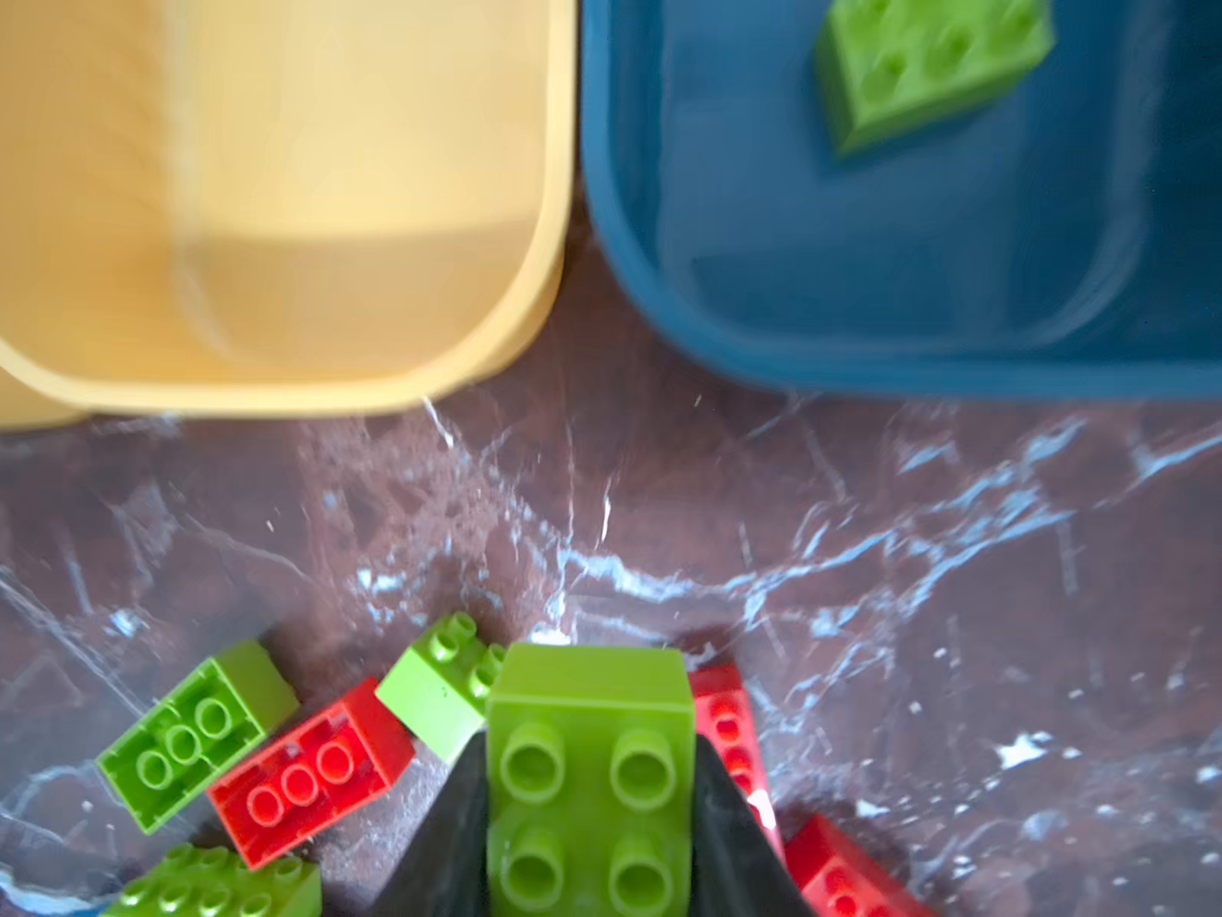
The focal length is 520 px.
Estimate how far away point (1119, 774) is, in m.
0.161
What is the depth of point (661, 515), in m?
0.177
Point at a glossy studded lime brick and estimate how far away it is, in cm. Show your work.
Pixel: (200, 883)
Opposite edges: (134, 880), (319, 880)
Size in the image = 319 - 134 = 185 px
Actual size ≈ 6.6 cm
Depth = focal length * actual size / size in the image = 520 * 6.6 / 185 = 18.6 cm
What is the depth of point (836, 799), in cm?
17.4
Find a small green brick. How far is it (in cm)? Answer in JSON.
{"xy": [434, 685], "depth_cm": 15.9}
